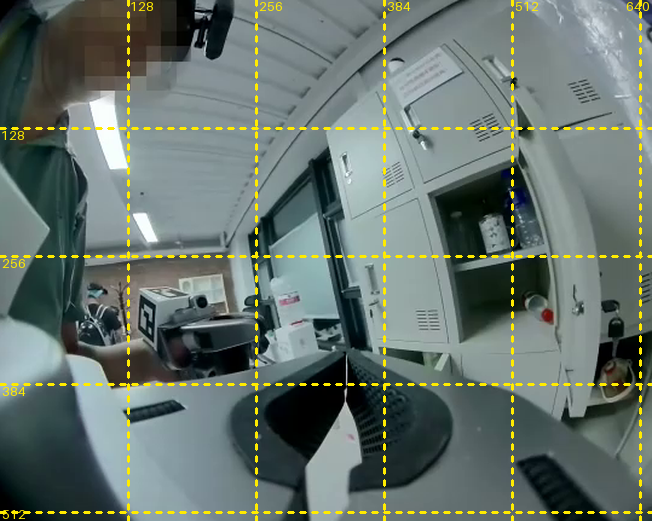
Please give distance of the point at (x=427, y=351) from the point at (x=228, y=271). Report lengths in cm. Approx. 468 cm
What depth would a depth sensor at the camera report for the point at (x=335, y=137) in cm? Approx. 69 cm
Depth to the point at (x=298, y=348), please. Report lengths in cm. Approx. 156 cm
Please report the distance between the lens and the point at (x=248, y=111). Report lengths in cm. Approx. 142 cm
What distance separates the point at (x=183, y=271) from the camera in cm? Approx. 372 cm
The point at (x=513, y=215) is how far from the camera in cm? Approx. 35 cm
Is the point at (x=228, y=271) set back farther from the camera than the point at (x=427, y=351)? Yes
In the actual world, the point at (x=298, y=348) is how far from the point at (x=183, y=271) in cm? Approx. 376 cm
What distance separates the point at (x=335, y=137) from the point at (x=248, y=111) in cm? Approx. 140 cm
